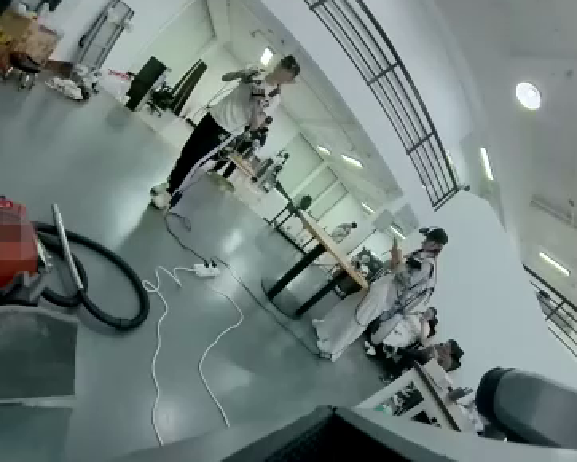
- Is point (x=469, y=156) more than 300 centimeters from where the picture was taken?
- yes
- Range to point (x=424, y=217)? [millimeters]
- 5412 millimeters
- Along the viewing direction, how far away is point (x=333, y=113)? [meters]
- 5.040 meters
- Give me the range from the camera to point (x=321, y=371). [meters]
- 1.822 meters
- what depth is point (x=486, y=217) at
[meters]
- 4.168 meters
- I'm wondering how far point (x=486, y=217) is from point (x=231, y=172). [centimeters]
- 551.4 centimeters
